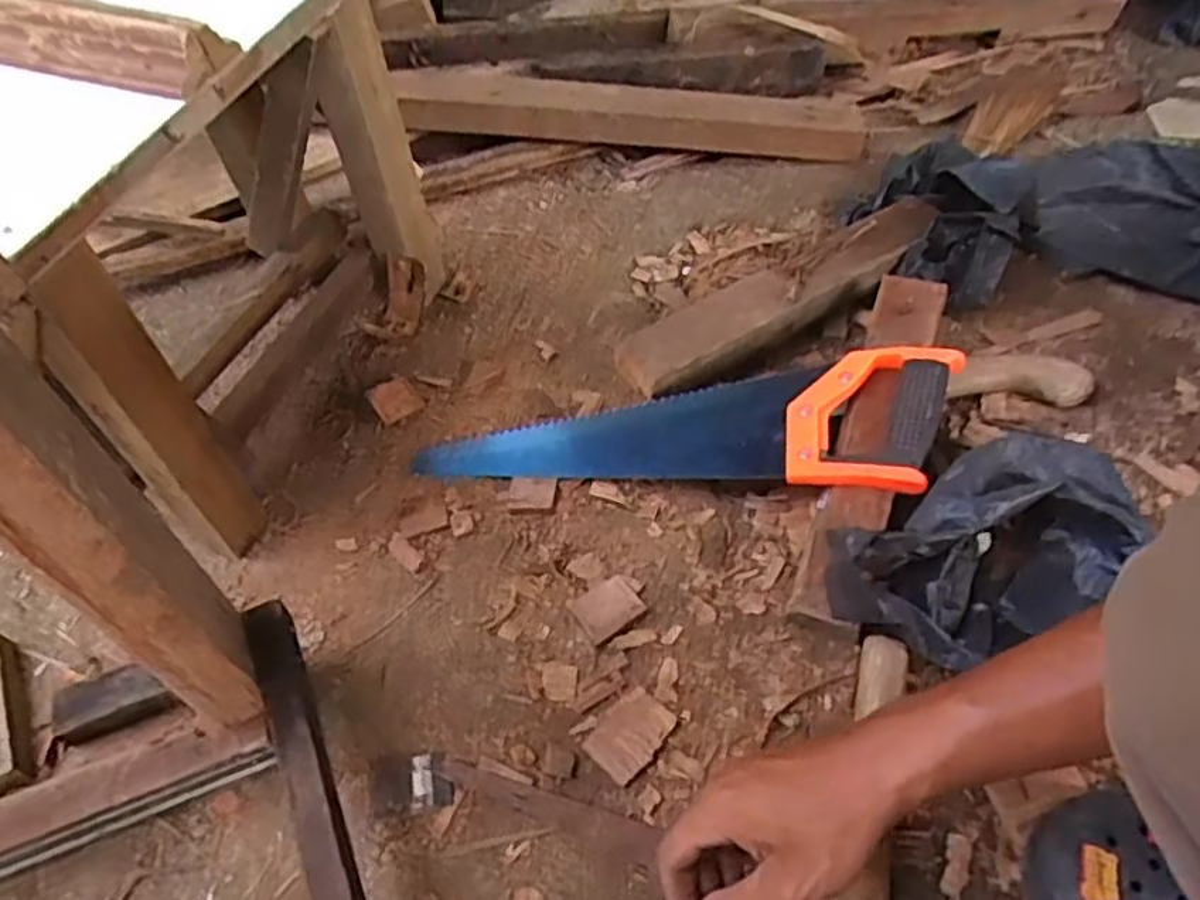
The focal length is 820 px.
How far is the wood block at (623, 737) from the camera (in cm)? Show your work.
Opposite edges: (661, 703), (598, 766)
Physical size: about 6.0 cm
Size in the image = sqrt((661 - 598)^2 + (766 - 703)^2) = 89 px
Distance from the camera = focal length * physical size / size in the image = 820 * 6.0 / 89 = 55.3 cm
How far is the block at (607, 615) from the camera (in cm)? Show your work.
Opposite edges: (580, 627), (635, 590)
Physical size: about 4.8 cm
Size in the image = sqrt((635 - 580)^2 + (627 - 590)^2) = 66 px
Distance from the camera = focal length * physical size / size in the image = 820 * 4.8 / 66 = 59.6 cm
